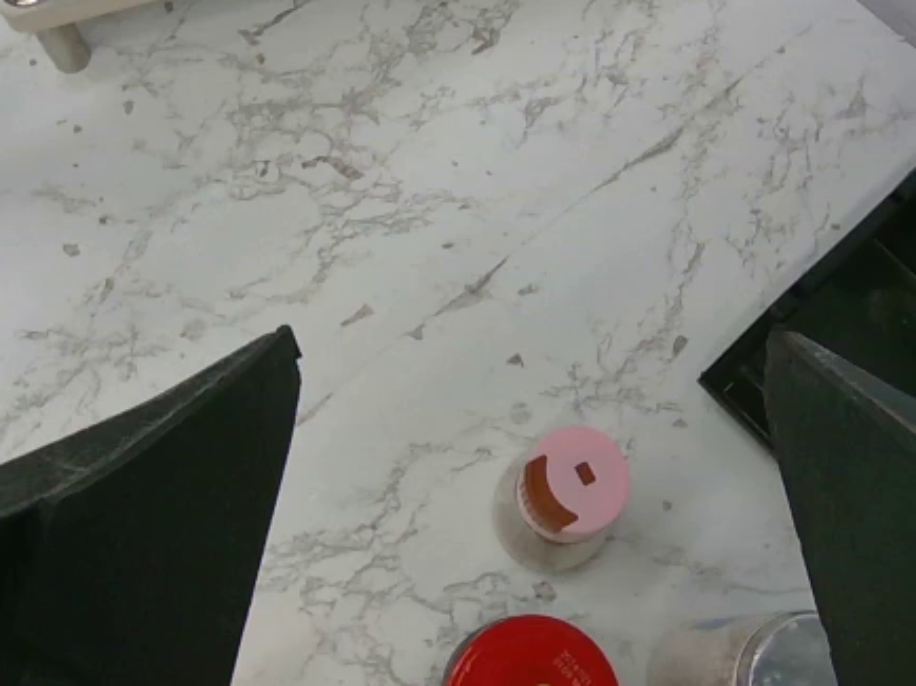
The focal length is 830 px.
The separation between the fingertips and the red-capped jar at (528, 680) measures 20.1 cm.
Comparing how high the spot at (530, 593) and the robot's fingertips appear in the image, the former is lower.
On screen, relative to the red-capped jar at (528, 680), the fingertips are higher.
